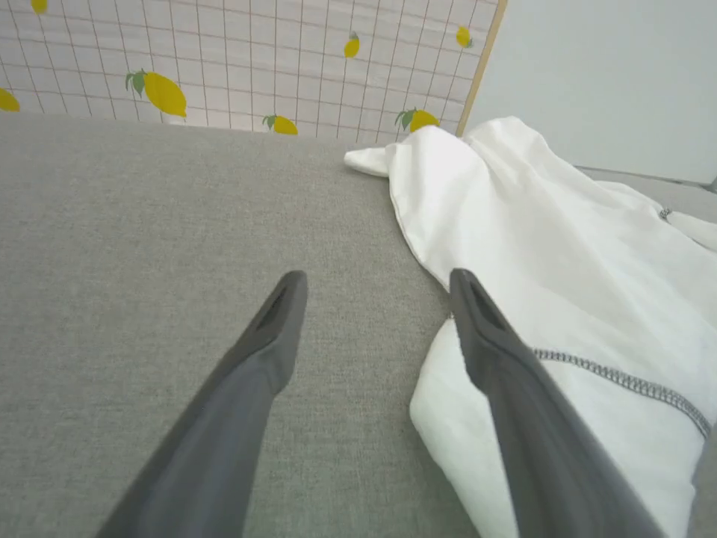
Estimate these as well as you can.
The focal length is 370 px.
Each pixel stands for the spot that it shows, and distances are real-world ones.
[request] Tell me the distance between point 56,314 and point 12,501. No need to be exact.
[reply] 3 inches
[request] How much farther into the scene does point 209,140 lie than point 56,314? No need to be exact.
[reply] 6 inches
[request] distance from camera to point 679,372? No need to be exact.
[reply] 6 inches
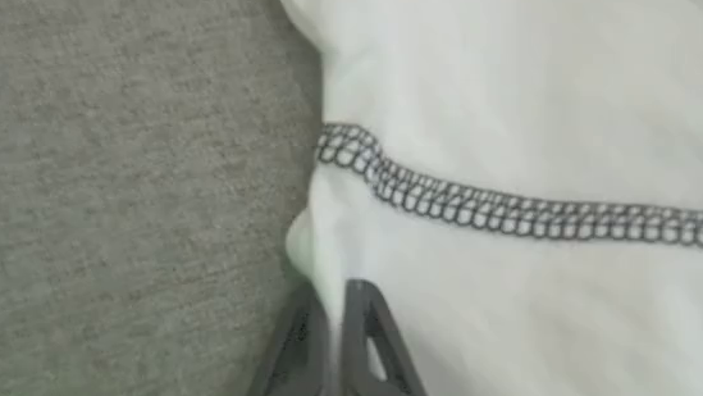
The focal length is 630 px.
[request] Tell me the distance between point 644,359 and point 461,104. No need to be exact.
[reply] 2 inches
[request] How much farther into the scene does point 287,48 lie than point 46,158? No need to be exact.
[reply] 1 inch
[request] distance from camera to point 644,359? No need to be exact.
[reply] 5 inches
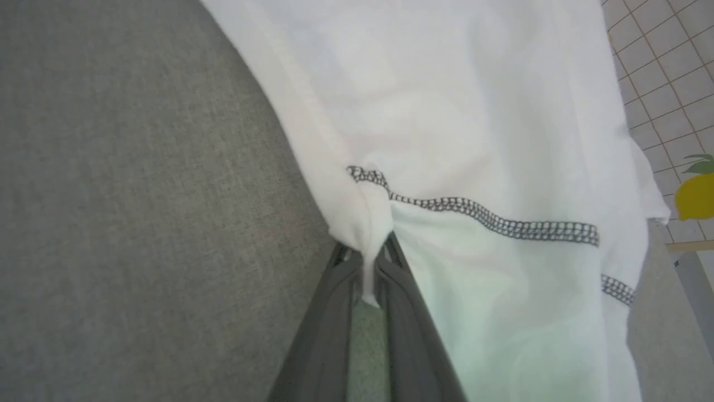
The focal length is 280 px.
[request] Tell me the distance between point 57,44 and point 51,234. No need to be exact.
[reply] 3 inches
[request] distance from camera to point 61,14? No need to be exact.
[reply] 4 inches
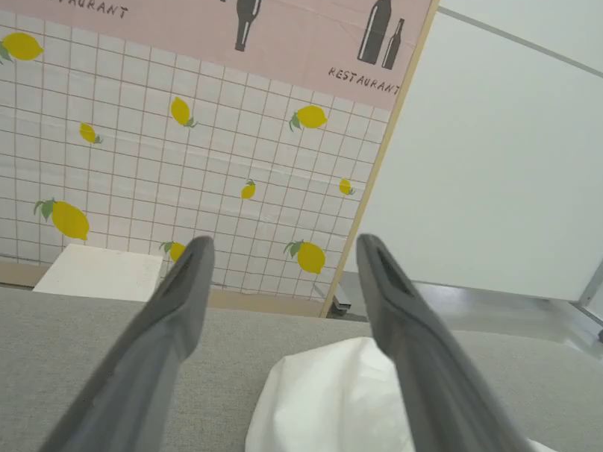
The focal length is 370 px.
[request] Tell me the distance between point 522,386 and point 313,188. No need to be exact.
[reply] 23 inches
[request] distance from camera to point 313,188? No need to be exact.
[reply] 35 inches
